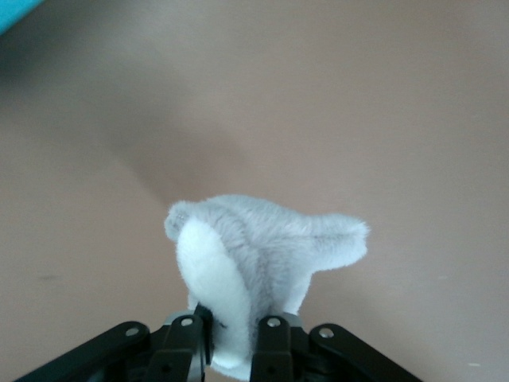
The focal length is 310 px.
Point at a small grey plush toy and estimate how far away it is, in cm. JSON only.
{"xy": [250, 252], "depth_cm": 12.7}
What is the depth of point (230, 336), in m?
0.124
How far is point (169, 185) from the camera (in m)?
0.362
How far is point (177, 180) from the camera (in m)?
0.361
